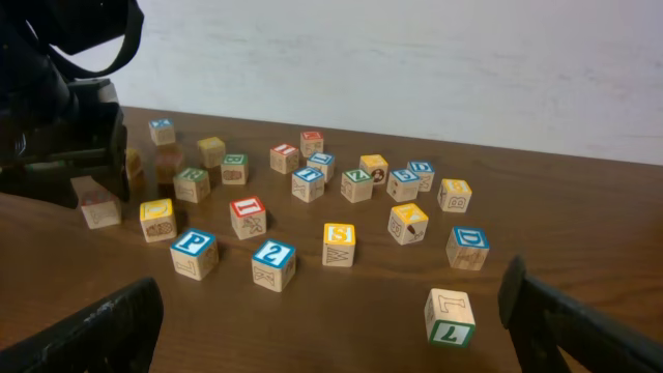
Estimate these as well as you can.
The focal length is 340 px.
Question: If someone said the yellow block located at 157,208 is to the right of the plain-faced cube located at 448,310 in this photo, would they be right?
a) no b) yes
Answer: a

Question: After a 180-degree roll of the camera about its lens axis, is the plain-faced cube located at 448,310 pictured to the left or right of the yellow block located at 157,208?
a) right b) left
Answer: b

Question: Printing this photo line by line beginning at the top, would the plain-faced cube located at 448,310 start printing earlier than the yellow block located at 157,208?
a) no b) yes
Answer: a

